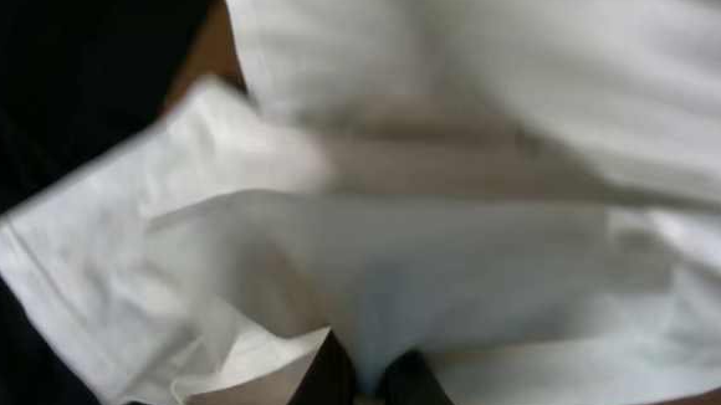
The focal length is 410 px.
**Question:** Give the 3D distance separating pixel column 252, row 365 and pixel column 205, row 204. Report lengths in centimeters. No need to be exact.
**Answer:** ~11 cm

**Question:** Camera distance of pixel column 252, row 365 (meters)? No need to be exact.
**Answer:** ~0.27 m

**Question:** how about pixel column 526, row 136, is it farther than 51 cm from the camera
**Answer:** no

